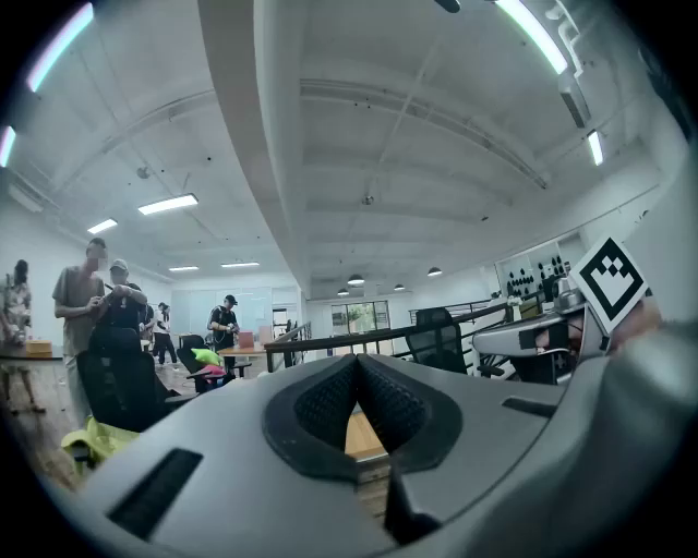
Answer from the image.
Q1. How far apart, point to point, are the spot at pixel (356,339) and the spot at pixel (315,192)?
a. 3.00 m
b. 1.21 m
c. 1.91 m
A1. a

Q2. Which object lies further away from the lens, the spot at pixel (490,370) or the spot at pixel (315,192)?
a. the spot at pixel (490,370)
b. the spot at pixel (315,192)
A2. b

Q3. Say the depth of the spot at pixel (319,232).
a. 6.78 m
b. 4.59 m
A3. b

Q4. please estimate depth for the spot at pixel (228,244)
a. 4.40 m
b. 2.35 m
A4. a

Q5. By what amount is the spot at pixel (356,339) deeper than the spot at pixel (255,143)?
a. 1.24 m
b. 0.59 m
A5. b

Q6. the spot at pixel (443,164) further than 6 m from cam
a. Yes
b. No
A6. b

